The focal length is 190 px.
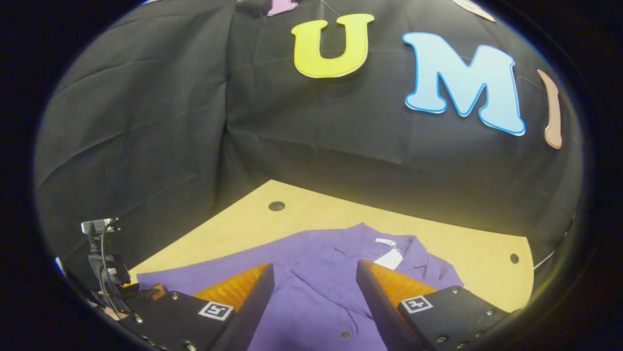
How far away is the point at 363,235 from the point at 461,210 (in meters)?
0.323

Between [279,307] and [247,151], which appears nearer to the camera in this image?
[279,307]

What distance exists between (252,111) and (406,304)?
806mm

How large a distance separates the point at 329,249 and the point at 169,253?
16.62 inches

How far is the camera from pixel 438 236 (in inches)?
15.40

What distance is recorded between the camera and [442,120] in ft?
1.211

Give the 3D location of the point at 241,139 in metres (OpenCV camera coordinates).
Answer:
(-0.324, -0.190, 0.809)

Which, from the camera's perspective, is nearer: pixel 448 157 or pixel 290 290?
pixel 290 290

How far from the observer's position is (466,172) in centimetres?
36.9

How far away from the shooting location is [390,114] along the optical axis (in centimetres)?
44.9

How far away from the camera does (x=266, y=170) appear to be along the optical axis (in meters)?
0.794

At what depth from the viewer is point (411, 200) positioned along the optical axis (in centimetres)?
49.7

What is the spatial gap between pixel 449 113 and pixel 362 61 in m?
0.288

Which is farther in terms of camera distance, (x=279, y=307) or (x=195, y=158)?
(x=195, y=158)

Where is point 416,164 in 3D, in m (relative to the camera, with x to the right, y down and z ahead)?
(0.289, -0.037, 0.453)

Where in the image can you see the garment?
(320,291)

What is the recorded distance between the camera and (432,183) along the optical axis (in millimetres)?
442

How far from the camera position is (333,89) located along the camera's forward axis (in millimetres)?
510

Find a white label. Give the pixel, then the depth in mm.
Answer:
(389,256), 369 mm
